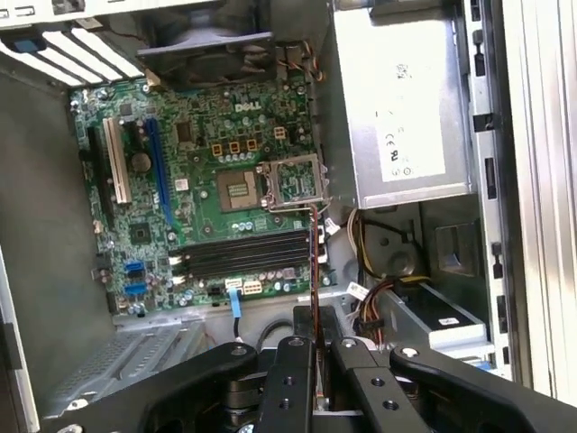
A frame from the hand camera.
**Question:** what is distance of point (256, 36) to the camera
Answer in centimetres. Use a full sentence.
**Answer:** The distance from the camera to point (256, 36) is 22.7 centimetres.

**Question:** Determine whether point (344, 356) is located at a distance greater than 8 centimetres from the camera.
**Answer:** Yes

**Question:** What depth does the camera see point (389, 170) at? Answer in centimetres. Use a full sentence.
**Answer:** Measured from the camera, point (389, 170) is 23.8 centimetres away.

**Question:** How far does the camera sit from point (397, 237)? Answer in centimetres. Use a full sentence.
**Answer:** Point (397, 237) is at a depth of 39.7 centimetres.

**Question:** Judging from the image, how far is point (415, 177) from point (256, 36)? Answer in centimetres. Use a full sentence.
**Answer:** The direct distance between point (415, 177) and point (256, 36) works out to 13.8 centimetres.

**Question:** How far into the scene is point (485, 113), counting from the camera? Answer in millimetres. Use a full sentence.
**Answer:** Point (485, 113) appears at a camera distance of 226 millimetres.

